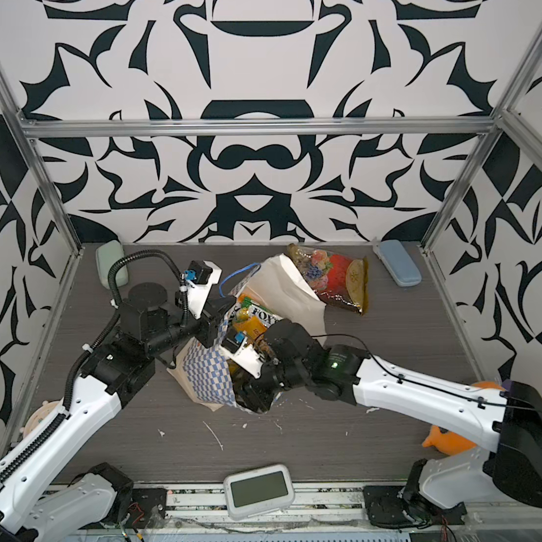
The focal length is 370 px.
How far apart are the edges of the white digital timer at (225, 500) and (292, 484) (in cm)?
13.6
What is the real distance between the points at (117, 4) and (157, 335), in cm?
68.9
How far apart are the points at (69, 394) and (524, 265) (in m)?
0.986
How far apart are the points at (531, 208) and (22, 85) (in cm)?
122.1
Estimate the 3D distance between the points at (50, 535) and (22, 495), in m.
0.165
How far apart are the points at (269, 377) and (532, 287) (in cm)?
67.2
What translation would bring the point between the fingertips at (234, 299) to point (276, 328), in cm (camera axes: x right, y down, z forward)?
7.0, 4.2, -9.4
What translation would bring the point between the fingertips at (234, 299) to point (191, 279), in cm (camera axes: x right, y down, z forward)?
-6.6, -3.6, -11.4
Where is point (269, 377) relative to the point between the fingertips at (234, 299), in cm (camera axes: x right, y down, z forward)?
6.2, 13.4, -5.1
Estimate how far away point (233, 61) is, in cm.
85.0
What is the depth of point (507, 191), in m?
0.920
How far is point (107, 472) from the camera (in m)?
0.672
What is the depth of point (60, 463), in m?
0.455
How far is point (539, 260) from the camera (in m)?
0.819
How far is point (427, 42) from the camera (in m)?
0.823
